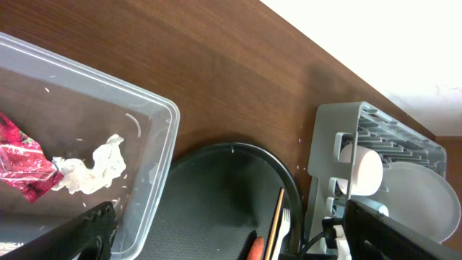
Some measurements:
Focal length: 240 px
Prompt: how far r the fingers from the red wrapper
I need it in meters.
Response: 0.291 m

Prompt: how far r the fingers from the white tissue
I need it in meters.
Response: 0.270 m

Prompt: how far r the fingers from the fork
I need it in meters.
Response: 0.432 m

